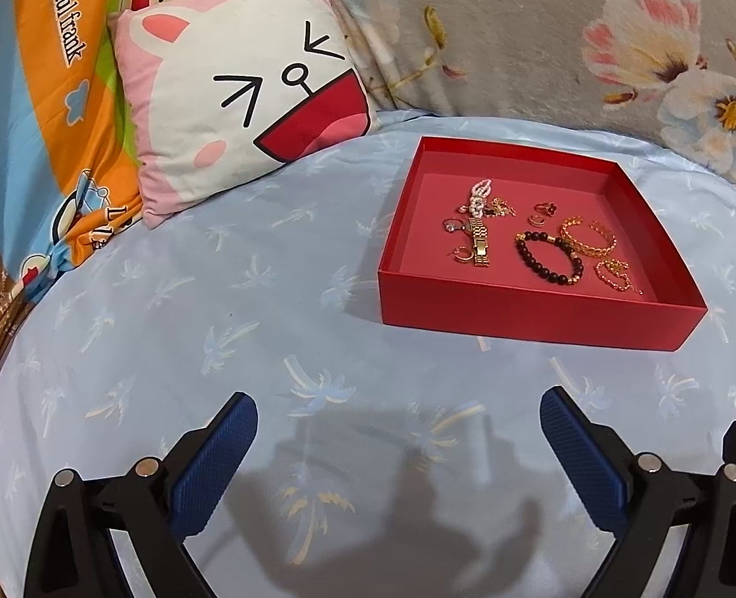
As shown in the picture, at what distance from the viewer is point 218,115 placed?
348 millimetres

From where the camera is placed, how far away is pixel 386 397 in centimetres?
20.4

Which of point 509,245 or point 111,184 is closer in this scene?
point 509,245

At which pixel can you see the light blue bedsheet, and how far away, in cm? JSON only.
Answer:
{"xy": [169, 330], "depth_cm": 25.4}

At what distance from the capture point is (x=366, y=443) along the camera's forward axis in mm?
185

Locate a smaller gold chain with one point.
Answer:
(613, 273)

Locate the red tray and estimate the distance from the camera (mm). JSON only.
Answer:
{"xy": [537, 313], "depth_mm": 201}

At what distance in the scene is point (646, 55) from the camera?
0.266 meters

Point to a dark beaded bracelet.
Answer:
(548,260)

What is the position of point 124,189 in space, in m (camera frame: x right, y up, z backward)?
(-0.340, 0.146, -0.380)

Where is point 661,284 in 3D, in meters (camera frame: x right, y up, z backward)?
(0.252, 0.011, -0.223)

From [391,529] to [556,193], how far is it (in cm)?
37.4

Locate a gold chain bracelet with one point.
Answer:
(588, 236)

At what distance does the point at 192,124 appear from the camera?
340 mm

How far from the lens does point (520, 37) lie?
0.349 meters

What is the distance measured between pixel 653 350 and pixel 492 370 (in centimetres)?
13.8

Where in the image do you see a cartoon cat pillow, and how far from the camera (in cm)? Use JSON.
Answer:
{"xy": [237, 109], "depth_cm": 35.5}

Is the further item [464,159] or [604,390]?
[464,159]

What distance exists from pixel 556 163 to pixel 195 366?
41.4cm

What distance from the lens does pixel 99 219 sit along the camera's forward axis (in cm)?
35.2

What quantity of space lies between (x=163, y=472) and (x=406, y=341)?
183 millimetres

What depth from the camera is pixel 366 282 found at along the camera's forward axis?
0.902 ft

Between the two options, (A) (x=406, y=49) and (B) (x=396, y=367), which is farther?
(A) (x=406, y=49)
